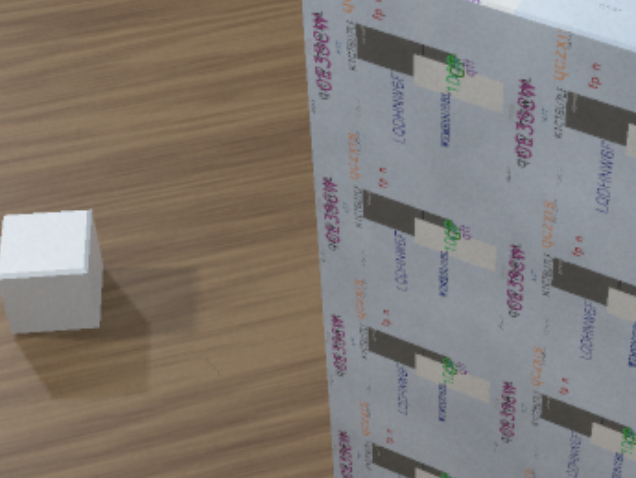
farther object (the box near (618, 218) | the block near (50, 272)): block
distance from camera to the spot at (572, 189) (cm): 37.8
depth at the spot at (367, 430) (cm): 49.0
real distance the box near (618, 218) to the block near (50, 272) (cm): 23.7
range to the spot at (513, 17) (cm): 35.3
